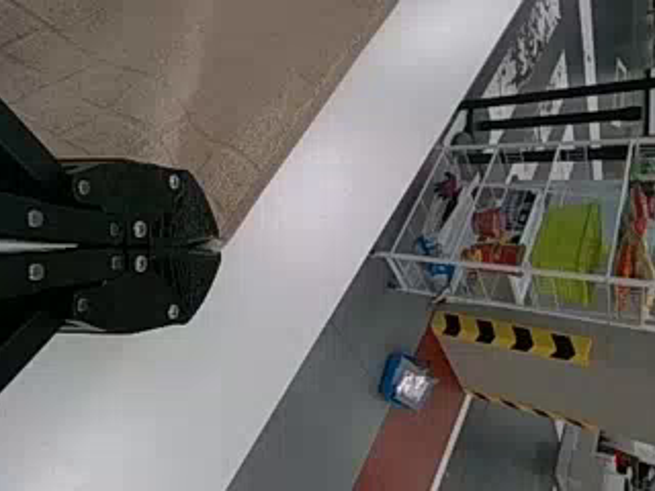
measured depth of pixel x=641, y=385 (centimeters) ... 185.2
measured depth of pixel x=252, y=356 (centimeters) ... 41.5
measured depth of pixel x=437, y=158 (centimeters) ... 225.0
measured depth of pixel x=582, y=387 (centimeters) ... 210.3
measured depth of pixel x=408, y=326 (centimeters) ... 224.9
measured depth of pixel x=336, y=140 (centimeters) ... 48.8
